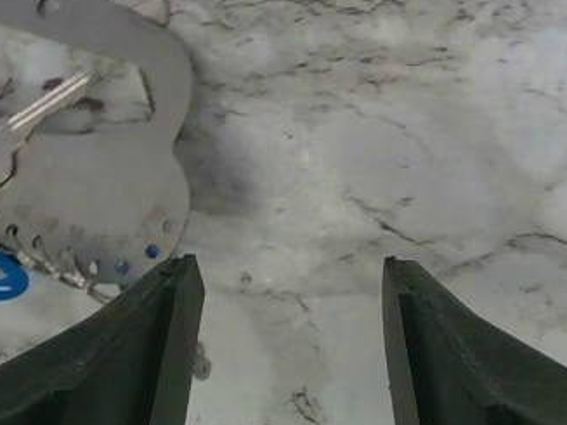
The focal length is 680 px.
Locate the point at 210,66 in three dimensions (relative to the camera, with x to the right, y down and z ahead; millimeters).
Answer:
(-23, -46, 212)

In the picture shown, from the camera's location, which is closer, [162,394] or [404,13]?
[162,394]

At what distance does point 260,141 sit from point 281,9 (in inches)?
1.59

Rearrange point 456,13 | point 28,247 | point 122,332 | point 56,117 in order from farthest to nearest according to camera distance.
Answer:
point 56,117, point 28,247, point 456,13, point 122,332

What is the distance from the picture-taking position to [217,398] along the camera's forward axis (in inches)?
9.45

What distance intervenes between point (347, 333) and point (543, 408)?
15.1 cm

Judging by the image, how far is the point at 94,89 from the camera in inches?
9.01

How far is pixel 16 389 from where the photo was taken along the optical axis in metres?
0.081

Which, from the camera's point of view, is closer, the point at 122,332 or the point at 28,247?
the point at 122,332

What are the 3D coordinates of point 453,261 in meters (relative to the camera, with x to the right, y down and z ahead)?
(0.050, 0.014, 0.199)

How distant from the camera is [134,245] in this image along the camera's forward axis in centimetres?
19.3

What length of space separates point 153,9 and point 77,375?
6.11 inches

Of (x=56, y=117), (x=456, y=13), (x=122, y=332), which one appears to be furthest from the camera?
(x=56, y=117)

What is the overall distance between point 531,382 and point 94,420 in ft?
0.171

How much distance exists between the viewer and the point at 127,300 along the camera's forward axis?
116 mm

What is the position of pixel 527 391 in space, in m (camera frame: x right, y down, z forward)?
(0.027, 0.020, 0.074)

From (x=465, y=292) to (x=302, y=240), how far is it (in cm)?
5.2

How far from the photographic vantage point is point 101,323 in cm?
10.6

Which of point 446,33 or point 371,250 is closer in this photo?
point 446,33

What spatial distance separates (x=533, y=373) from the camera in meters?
0.081

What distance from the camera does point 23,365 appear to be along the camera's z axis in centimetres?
9.0

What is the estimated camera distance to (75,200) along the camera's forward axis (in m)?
0.199

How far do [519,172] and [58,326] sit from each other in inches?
6.87
